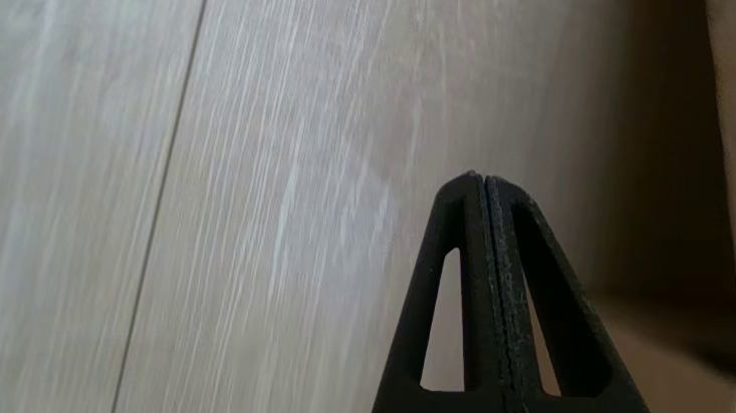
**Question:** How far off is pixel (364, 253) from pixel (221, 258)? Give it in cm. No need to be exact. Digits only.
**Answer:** 6

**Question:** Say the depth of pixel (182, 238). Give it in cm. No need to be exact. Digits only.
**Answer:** 27

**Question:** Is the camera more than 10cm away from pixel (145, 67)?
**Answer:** yes

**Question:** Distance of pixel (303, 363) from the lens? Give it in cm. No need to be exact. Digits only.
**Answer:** 30

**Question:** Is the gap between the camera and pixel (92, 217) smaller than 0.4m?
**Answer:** yes

